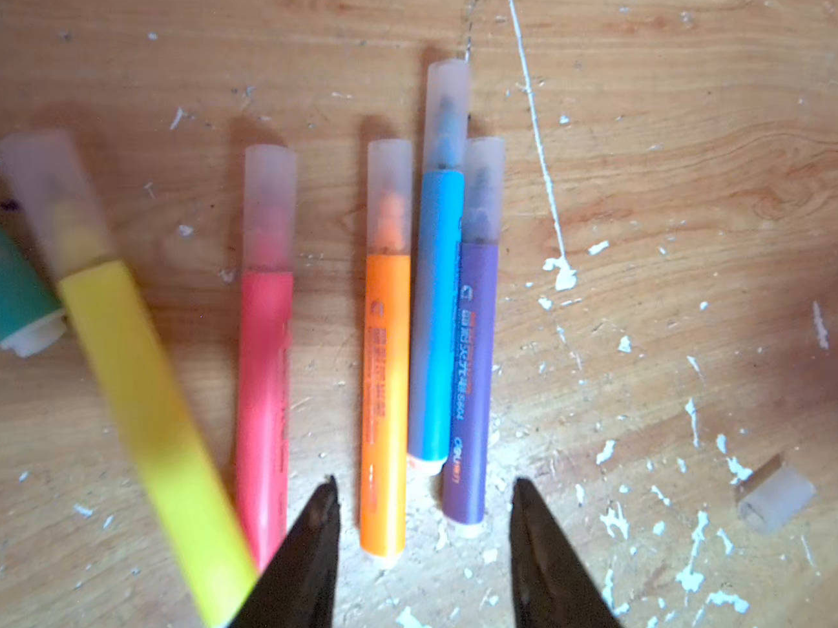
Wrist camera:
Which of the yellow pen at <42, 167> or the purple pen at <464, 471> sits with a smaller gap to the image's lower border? The purple pen
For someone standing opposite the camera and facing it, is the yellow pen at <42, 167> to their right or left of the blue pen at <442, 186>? Right
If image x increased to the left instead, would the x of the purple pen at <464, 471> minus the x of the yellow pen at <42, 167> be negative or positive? Negative
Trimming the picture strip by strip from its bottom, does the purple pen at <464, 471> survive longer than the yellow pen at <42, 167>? No
